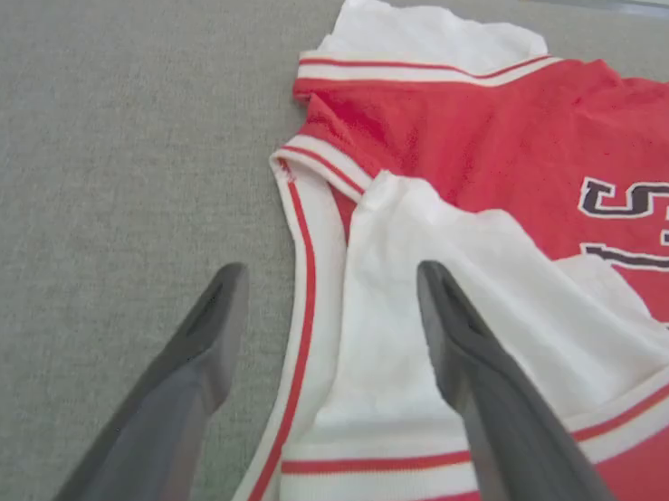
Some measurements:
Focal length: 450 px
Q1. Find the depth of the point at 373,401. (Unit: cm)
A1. 14.5 cm

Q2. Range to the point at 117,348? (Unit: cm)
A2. 15.6 cm

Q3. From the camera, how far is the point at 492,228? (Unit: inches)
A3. 7.1 in

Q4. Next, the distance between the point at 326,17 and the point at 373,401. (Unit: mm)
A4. 258 mm

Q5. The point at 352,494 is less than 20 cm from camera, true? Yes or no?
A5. Yes

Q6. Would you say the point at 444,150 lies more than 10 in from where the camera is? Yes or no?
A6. No

